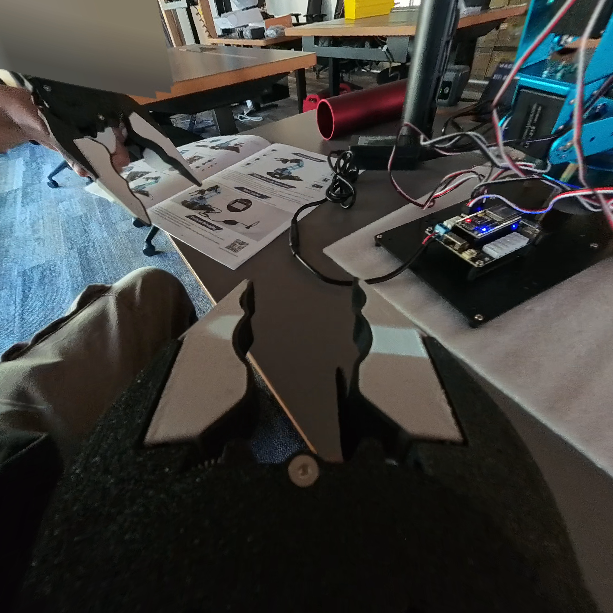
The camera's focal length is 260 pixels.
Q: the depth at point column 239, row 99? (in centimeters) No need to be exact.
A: 88
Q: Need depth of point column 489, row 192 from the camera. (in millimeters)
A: 304
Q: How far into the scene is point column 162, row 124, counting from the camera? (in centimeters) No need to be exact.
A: 147
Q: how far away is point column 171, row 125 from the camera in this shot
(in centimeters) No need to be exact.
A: 142
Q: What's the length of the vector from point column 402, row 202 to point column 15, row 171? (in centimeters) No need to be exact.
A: 404
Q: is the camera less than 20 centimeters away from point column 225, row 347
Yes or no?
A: yes
